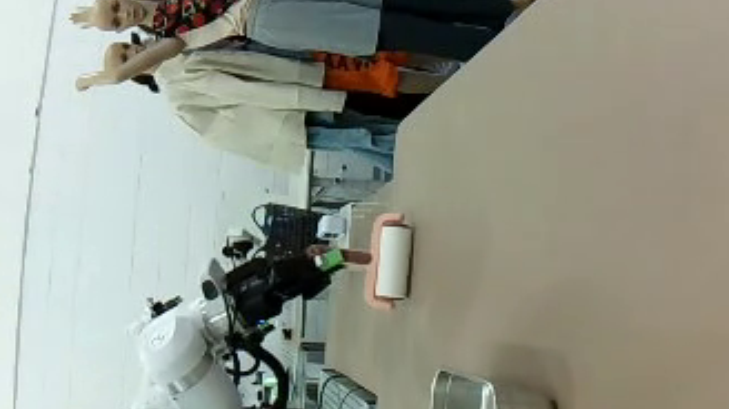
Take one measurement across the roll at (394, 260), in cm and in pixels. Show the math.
Real size ≈ 10.5 cm
Edges: (391, 299), (397, 226)
Size in pixels = √((397 - 391)² + (299 - 226)²) = 73 px
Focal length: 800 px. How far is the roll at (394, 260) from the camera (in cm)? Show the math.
Depth = focal length · real size / size in pixels = 800 · 10.5 / 73 = 115.1 cm
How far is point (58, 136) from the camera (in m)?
3.972
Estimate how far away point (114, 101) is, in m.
4.056
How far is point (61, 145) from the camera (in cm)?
397.1
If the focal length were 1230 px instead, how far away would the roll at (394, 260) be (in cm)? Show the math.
Depth = focal length · real size / size in pixels = 1230 · 10.5 / 73 = 176.9 cm
